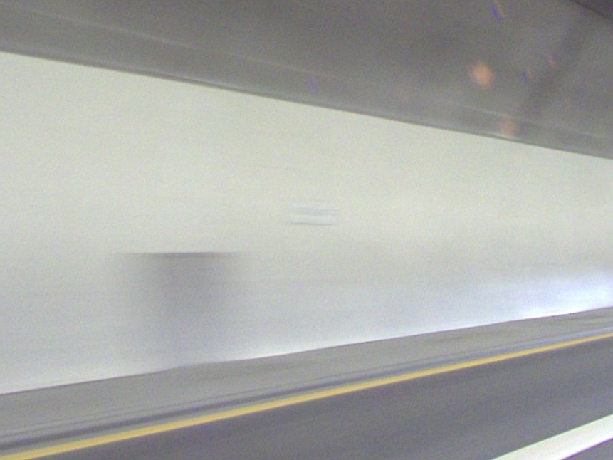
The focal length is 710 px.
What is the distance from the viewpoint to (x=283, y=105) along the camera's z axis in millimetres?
8563

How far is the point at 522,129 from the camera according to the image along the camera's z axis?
12417 mm

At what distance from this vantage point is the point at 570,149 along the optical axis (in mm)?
13848

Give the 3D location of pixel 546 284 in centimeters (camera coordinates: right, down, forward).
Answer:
(434, 96, 1352)

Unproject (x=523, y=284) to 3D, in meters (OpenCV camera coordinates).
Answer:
(3.78, 0.93, 12.97)

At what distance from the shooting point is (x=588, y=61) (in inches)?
497

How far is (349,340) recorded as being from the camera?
373 inches

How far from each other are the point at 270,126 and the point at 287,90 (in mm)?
450

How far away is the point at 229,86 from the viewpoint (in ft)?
25.9

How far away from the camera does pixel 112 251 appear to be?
7162 mm

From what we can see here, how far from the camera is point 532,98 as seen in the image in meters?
12.2

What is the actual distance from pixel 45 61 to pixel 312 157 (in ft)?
12.5

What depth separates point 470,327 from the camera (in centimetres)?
1120

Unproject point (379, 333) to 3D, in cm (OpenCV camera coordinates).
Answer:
(97, 137, 989)
